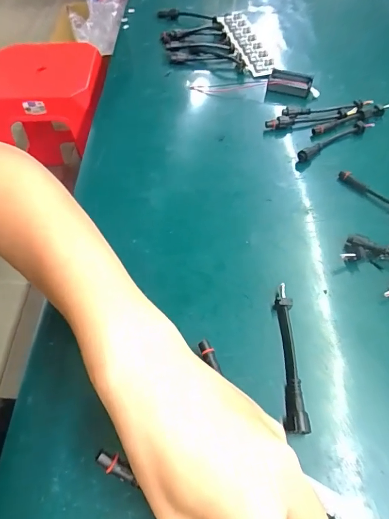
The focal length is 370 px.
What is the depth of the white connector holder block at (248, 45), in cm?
53.1
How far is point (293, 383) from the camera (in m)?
0.263
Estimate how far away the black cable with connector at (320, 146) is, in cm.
40.6
